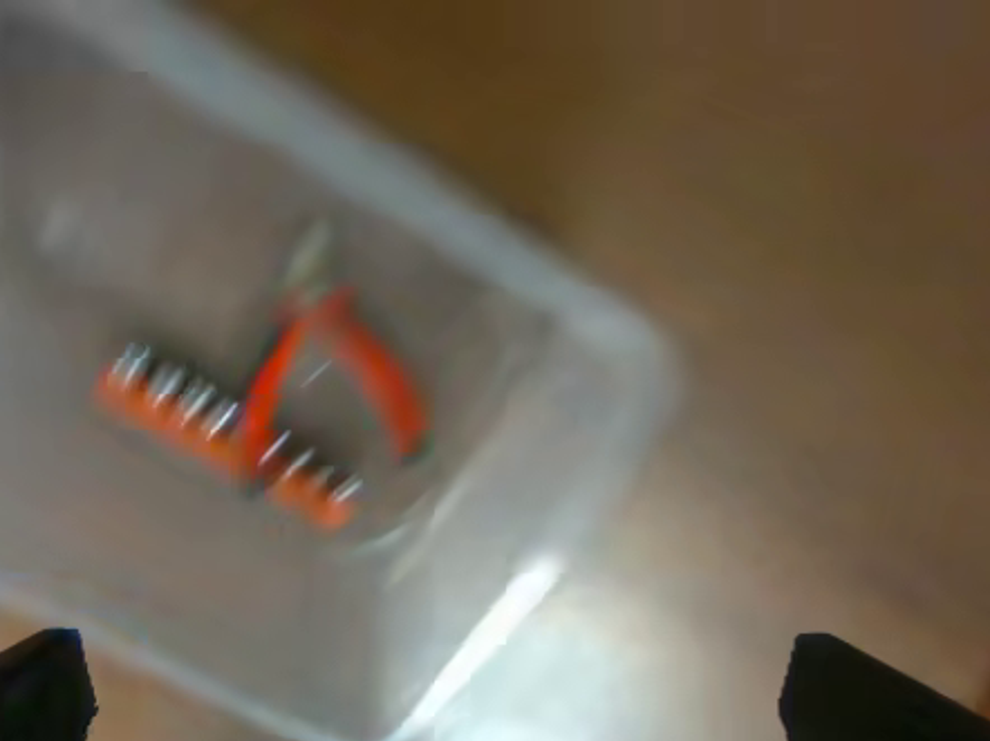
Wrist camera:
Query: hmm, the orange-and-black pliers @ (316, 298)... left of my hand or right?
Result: left
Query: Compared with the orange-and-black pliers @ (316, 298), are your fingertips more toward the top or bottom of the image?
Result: Bottom.
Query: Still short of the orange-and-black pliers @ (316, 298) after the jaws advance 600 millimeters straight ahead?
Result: No.
